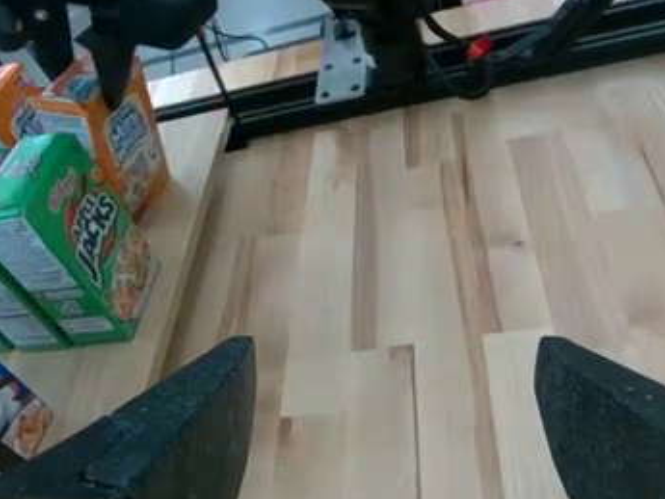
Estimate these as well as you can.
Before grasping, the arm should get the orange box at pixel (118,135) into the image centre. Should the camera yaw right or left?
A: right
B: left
B: left
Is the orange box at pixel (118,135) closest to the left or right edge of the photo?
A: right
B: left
B: left
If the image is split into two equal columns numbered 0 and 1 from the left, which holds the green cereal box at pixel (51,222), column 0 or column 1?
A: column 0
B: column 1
A: column 0
